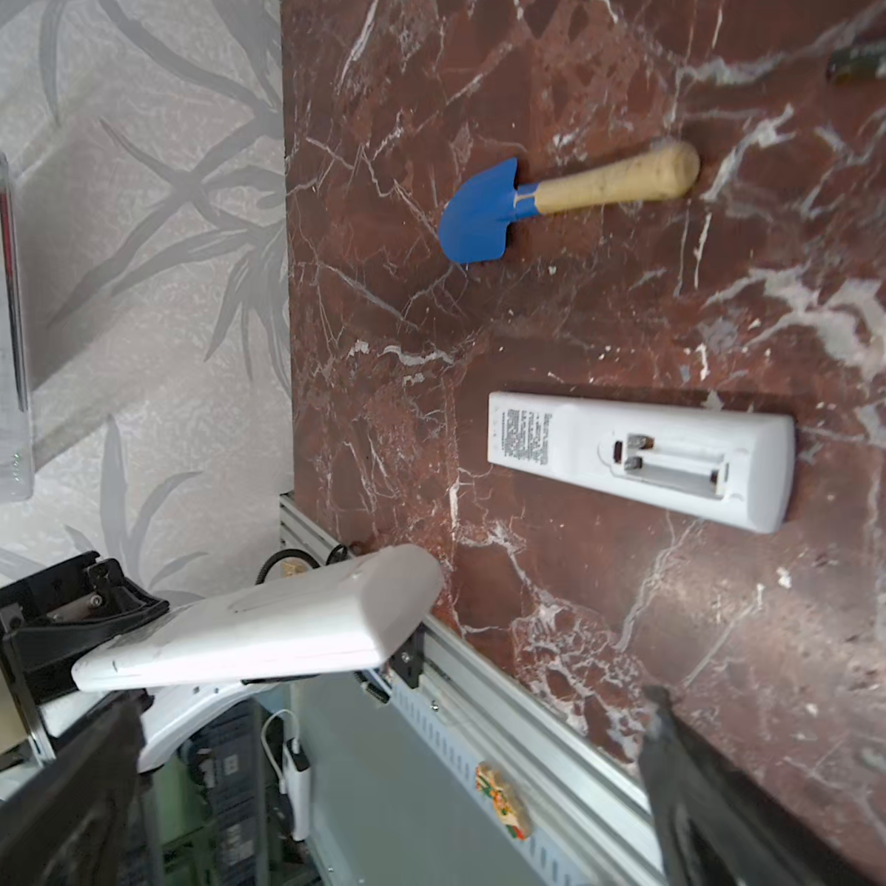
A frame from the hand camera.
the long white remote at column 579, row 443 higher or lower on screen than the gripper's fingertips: Higher.
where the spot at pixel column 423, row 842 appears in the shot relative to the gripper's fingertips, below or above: Below.
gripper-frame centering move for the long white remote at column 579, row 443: 12 cm right / 4 cm down.
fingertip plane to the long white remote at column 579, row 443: 20 cm.
